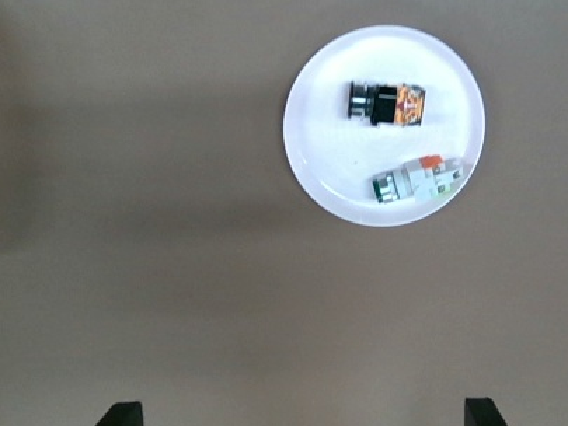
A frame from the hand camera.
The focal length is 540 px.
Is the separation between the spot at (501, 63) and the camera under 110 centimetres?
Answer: yes
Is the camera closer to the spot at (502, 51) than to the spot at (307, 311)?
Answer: yes
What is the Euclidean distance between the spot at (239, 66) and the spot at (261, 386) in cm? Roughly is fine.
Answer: 35
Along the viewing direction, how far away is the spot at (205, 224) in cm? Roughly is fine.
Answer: 56
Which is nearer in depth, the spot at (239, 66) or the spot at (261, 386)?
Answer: spot at (239, 66)
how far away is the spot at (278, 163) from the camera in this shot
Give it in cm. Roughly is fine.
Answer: 53
